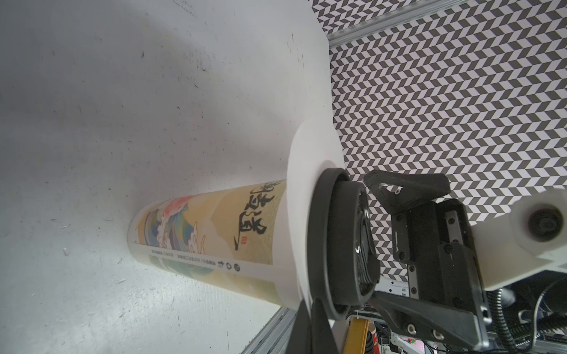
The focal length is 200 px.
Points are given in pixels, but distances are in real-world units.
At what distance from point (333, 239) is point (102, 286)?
195 millimetres

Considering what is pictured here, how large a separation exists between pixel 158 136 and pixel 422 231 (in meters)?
0.29

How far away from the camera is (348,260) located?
0.09m

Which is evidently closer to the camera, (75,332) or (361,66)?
(75,332)

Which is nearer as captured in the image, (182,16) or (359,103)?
(182,16)

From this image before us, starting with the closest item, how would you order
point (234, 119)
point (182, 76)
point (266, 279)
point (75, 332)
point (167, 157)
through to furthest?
point (266, 279) < point (75, 332) < point (167, 157) < point (182, 76) < point (234, 119)

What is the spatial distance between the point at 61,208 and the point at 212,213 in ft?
0.39

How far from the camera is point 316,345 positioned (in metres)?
0.06

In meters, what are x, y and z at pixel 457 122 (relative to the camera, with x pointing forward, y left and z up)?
(0.617, -0.560, 0.165)

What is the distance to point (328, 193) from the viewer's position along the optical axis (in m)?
0.10

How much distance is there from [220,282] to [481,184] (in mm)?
809

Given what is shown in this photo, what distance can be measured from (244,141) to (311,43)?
530mm

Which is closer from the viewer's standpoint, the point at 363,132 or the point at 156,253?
the point at 156,253

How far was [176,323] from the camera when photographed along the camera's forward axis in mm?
218

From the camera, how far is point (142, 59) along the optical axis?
21.3 centimetres

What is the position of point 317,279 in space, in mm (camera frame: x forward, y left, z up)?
(84, -15, -42)

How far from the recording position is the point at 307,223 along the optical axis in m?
0.09

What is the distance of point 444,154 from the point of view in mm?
637

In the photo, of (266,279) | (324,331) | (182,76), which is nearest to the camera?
(324,331)

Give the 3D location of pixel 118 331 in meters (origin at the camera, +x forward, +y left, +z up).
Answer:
(0.175, 0.140, -0.124)

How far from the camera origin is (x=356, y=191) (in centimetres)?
10.4

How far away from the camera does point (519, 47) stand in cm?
54.3

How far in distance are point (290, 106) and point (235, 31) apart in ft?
0.64
